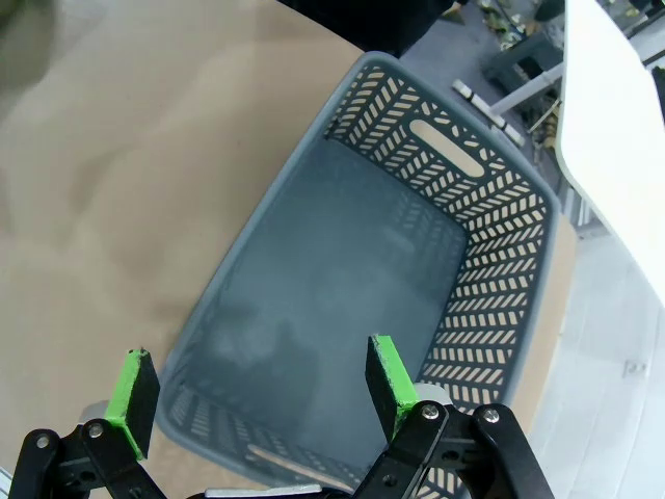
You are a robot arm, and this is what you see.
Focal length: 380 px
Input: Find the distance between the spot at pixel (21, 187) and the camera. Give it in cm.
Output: Maybe 26 centimetres.
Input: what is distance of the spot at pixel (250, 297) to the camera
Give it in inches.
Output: Approximately 12 inches.
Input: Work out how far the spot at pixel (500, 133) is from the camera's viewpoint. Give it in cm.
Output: I'd say 163 centimetres.
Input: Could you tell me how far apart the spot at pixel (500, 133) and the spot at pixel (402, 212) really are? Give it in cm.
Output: Roughly 155 centimetres.
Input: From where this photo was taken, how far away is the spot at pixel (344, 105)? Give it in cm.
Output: The spot at pixel (344, 105) sits about 32 centimetres away.
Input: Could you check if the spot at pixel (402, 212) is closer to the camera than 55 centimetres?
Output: Yep
